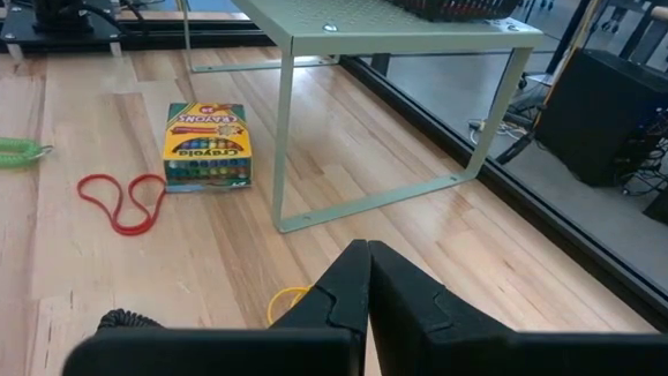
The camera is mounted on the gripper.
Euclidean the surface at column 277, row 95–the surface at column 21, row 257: 32.2 centimeters
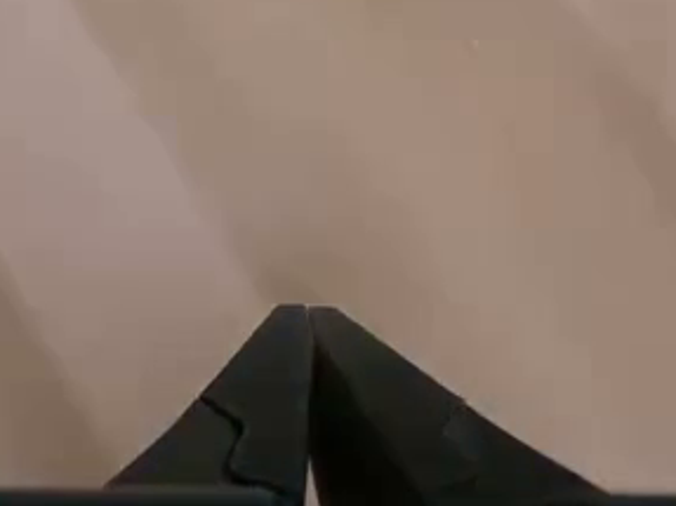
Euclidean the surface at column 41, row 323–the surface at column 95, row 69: 5.5 centimeters
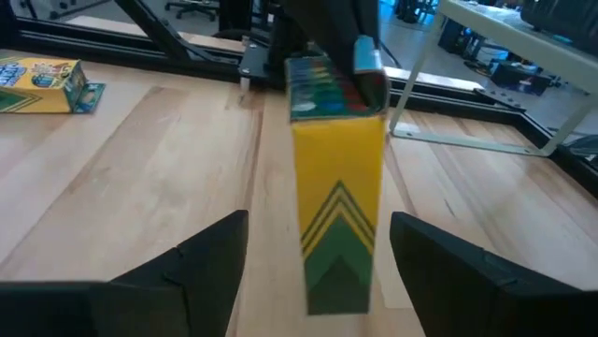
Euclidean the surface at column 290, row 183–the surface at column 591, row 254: 27.7 centimeters
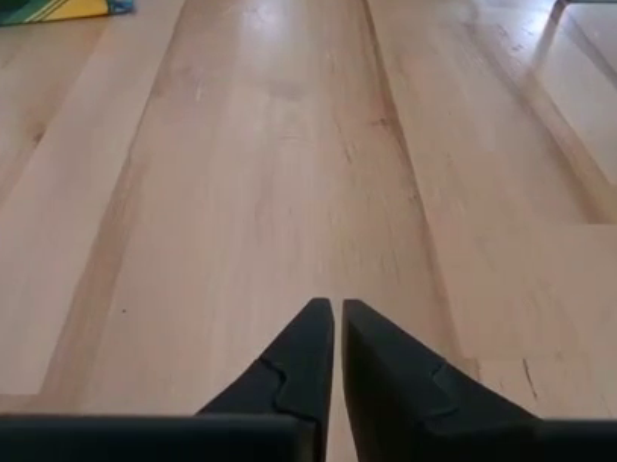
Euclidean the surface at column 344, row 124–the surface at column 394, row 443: 21.4 centimeters
